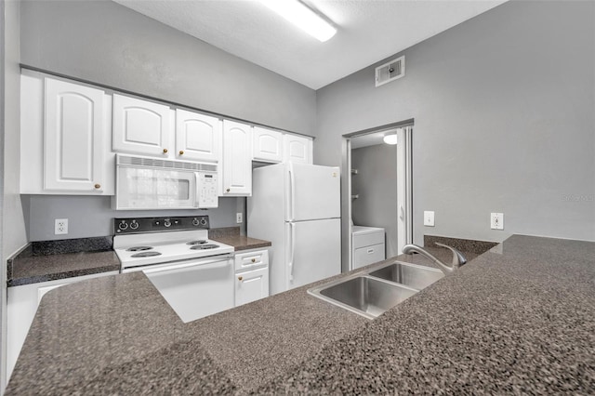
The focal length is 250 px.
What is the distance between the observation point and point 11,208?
4.54 ft

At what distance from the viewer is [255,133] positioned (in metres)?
2.73

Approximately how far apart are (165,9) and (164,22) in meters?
0.18

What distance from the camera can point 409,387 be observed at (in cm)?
30

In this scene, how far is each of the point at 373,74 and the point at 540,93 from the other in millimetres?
1399

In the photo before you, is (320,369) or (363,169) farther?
(363,169)

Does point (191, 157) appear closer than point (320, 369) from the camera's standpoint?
No

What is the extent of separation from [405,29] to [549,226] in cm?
184

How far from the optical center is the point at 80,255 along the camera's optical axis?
1.86 meters

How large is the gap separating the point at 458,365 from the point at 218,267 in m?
1.94

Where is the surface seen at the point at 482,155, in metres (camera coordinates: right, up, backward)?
(1.43, 0.33, -1.94)

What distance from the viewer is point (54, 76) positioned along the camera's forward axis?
173 centimetres

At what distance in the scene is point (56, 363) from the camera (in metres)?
0.40

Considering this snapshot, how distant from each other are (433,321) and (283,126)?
273 centimetres

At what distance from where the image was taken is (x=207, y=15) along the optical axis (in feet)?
6.62

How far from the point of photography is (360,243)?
10.8 feet

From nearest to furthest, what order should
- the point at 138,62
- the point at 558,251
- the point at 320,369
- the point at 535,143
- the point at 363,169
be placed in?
the point at 320,369 → the point at 558,251 → the point at 535,143 → the point at 138,62 → the point at 363,169

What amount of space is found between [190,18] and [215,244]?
6.29 feet

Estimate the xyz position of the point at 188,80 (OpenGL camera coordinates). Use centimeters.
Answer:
(-99, 107, -229)

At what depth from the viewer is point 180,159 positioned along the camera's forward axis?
224 centimetres

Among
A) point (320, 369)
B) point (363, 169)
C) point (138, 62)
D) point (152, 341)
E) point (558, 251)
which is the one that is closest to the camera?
point (320, 369)

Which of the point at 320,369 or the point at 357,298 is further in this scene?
the point at 357,298

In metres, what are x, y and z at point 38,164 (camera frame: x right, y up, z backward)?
(-1.69, 0.22, -1.65)
